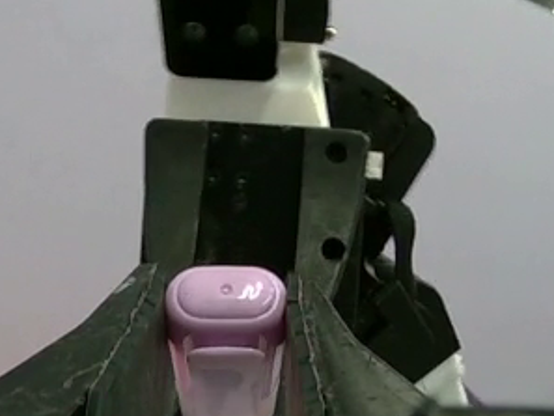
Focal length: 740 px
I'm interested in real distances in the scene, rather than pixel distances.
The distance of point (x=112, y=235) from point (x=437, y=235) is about 36 centimeters.
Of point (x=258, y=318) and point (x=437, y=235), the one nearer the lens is point (x=258, y=318).
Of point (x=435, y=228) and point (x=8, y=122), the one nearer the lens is point (x=435, y=228).
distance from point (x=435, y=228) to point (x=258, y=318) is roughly 63 centimeters
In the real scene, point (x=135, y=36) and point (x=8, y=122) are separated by 19 centimeters, point to point.
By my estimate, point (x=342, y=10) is 77 centimeters from the camera.
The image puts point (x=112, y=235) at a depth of 84 centimeters.
